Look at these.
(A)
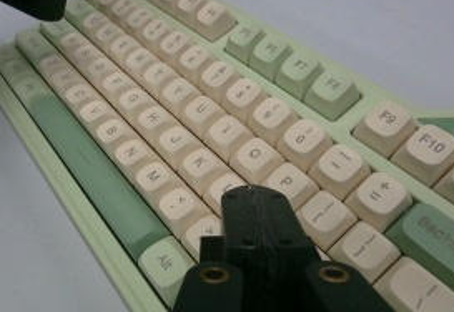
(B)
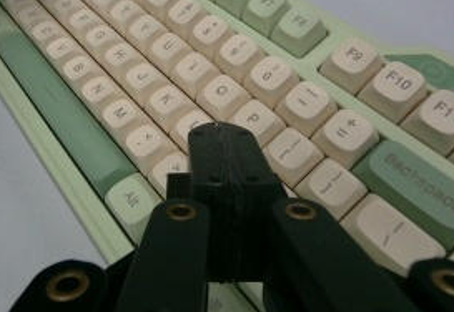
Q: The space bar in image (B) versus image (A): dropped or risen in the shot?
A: risen
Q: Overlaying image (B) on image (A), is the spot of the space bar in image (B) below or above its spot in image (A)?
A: above
